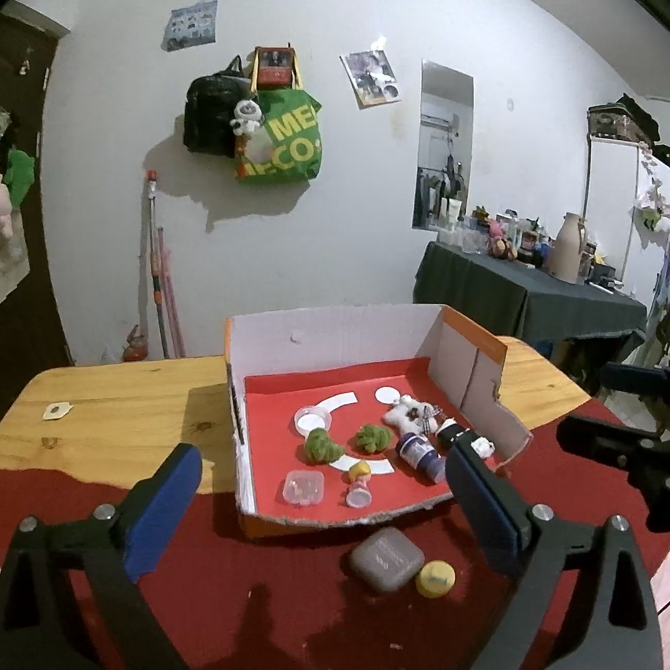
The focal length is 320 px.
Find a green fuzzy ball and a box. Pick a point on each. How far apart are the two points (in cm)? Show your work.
Green fuzzy ball: at (320, 450), depth ≈ 29.7 cm
Box: at (289, 359), depth ≈ 39.4 cm
Gap across the image ≈ 9.6 cm
Depth gap = 39.4 - 29.7 = 9.7 cm
Straight-line distance = √(gap across the image² + depth gap²) = √(9.6² + 9.7²) = 13.6 cm
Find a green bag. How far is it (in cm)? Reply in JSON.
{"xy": [289, 110], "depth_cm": 86.6}
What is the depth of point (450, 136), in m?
1.135
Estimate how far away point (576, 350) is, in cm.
146.5
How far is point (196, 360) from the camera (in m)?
0.483
